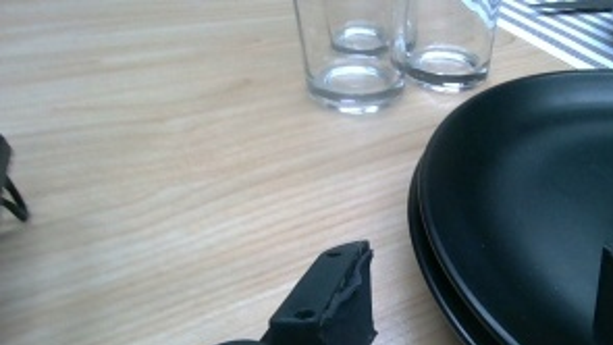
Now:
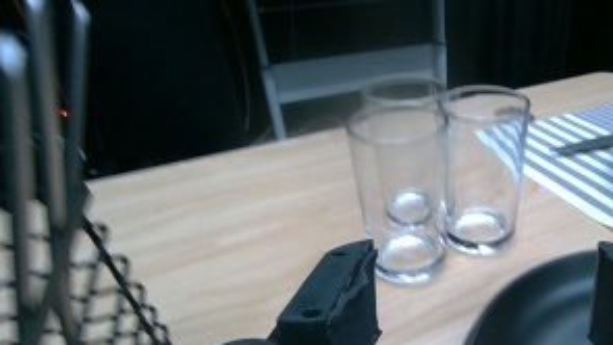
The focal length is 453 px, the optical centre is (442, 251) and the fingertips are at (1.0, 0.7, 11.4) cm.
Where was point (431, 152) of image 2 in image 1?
out of view
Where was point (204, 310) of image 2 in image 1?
[72, 125]
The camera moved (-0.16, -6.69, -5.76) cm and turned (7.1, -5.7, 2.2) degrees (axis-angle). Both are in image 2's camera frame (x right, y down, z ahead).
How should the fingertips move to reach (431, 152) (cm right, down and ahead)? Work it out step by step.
In image 1: out of view, so can't triangulate
Depth by eye ~ 26.8 cm
Right of the camera = (x - centre x) * depth / focal length = (431 - 442) * 26.8 / 453 = -0.7 cm
Down from the camera = (y - centre y) * depth / focal length = (152 - 251) * 26.8 / 453 = -5.9 cm
Offset = (right, down, depth) - fingertips = (-0.7, -5.9, 26.8) - (1.0, 0.7, 11.4) = (-1.7, -6.6, 15.4) cm
Between the fingers? no
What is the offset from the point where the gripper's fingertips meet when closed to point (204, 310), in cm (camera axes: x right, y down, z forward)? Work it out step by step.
In image 1: (72, 125)
Lens distortion: small
Without the rotation = (72, 125) rotated by (-7.1, 5.7, -2.2) degrees = (146, 202)
Shift in y = 202 - 310 = -108 px
Pixels from centre = 202 - 251 = -49 px
Depth = (focal length * move down - pixels from centre * move ahead) / shift = (453 * (-6.69) - (-49) * (-5.76)) / (-108) = (-3030.57 - 282.24) / (-108) = -3312.81 / (-108) = 30.7 cm
Right of the camera ~ -16.3 cm
Down from the camera ~ 4.1 cm
Offset = (right, down, depth) - fingertips = (-16.3, 4.1, 30.7) - (1.0, 0.7, 11.4) = (-17.3, 3.4, 19.3) cm
Between the fingers? no
